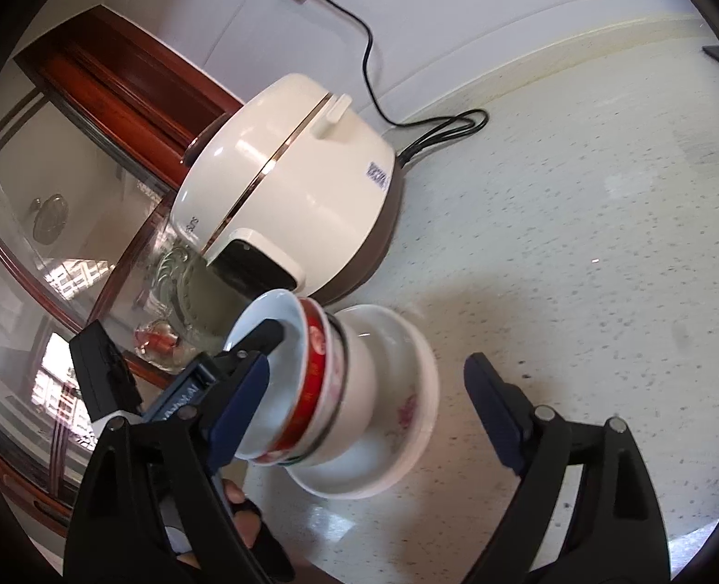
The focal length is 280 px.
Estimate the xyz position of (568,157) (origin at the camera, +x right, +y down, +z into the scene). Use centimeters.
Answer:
(20.8, -13.2, 20.2)

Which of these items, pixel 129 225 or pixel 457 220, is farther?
pixel 129 225

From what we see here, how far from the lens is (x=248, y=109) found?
0.184m

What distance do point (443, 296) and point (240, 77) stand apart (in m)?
0.465

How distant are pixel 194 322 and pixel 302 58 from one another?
551mm

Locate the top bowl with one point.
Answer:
[280,397]

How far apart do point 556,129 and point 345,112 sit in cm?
23.7

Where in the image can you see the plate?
[409, 407]

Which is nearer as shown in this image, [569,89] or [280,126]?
[280,126]

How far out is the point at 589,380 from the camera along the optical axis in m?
0.128

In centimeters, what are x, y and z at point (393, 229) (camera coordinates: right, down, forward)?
(4.3, -7.8, 34.9)

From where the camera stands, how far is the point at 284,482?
26.3 centimetres

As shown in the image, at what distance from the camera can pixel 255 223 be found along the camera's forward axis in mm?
209

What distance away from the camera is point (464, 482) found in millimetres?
153

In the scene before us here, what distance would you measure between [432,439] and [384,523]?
0.084m

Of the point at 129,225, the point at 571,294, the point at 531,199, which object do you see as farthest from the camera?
the point at 129,225

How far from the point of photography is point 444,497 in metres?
0.154

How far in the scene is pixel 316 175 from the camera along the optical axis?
0.208m

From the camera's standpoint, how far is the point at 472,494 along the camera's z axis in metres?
0.143
